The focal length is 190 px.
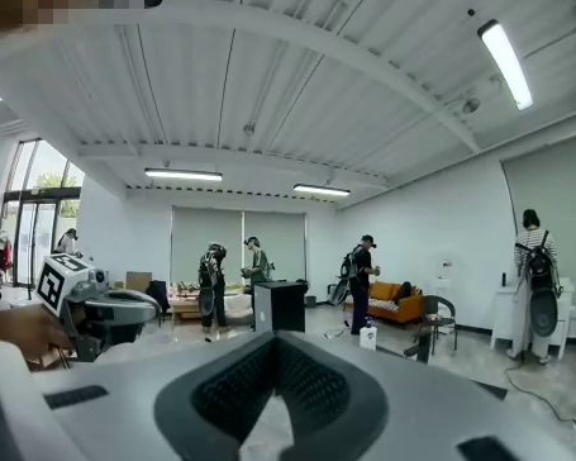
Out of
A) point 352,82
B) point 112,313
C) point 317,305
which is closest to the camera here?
point 112,313

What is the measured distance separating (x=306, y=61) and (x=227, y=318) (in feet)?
12.697

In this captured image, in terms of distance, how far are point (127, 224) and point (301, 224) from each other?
4327 mm

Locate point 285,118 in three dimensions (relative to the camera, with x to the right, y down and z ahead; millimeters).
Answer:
(-18, -1285, 2037)

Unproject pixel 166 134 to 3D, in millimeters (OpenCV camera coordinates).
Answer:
(-1541, -1250, 2068)

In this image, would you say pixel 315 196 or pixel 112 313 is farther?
pixel 315 196

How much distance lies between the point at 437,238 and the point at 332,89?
2916mm

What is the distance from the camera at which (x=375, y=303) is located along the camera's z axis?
11.119 ft

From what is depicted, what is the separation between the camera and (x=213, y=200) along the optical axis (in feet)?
14.228

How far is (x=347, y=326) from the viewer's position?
10.260ft

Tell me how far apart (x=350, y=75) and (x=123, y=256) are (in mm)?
5071

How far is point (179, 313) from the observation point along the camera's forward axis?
11.019 feet

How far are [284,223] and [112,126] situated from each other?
4065 mm

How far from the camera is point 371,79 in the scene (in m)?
1.468

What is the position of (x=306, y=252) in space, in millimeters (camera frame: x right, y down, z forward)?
(503, 583, 5014)

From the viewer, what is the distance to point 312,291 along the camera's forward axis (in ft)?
16.026

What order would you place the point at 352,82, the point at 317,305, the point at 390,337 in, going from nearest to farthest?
1. the point at 352,82
2. the point at 390,337
3. the point at 317,305

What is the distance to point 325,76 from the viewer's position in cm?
147.7

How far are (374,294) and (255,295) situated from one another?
9.806 feet

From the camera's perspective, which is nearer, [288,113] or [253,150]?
[288,113]

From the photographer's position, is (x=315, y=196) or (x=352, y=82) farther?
(x=315, y=196)

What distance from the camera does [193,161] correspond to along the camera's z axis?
8.051 feet

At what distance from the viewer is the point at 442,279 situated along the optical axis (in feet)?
8.200
